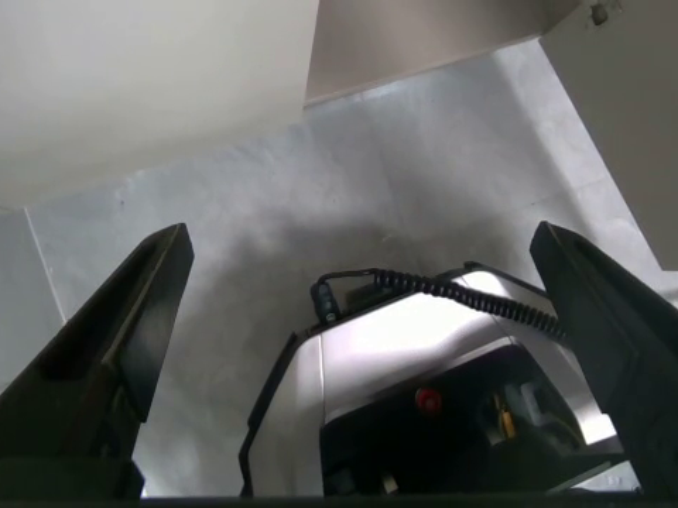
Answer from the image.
Tell me the distance between point <263, 220> and the floor near <302, 184>. Reply in plain English.
Answer: approx 8.4cm
how far is it point <187, 103> to point <404, 312>
Reply in plain English.
Answer: ~30.3cm
In this image, which is closer: point <184, 182> or point <187, 103>? Reply in plain English.
Answer: The closer one is point <187, 103>.
